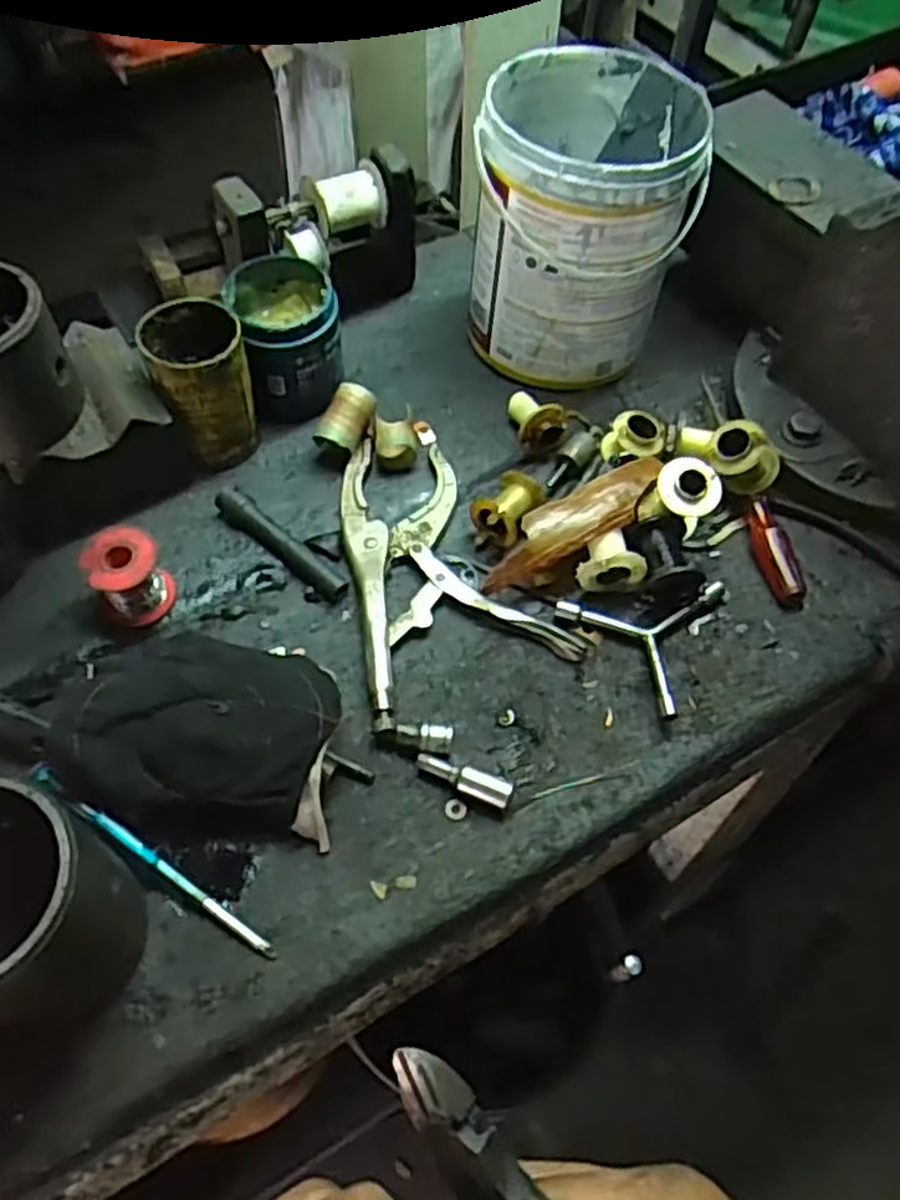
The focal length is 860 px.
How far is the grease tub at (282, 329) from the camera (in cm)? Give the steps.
Edge pixels: (263, 256), (314, 418)
True size across the line of sight ≈ 14.2 cm
Size in the image = √((314 - 263)² + (418 - 256)²) = 170 px
Distance from the camera = focal length · true size / size in the image = 860 · 14.2 / 170 = 71.8 cm
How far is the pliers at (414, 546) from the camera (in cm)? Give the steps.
Edge pixels: (425, 425), (381, 736)
True size across the line of sight ≈ 24.6 cm
Size in the image = √((425 - 381)² + (736 - 425)²) = 314 px
Distance from the camera = focal length · true size / size in the image = 860 · 24.6 / 314 = 67.4 cm
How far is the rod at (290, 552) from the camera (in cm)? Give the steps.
Edge pixels: (216, 493), (345, 596)
True size across the line of sight ≈ 12.8 cm
Size in the image = √((345 - 216)² + (596 - 493)²) = 165 px
Distance from the camera = focal length · true size / size in the image = 860 · 12.8 / 165 = 66.7 cm
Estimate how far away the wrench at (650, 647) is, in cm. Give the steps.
Edge pixels: (556, 601), (723, 601)
True size across the line of sight ≈ 12.4 cm
Size in the image = 723 - 556 = 167 px
Distance from the camera = focal length · true size / size in the image = 860 · 12.4 / 167 = 63.9 cm
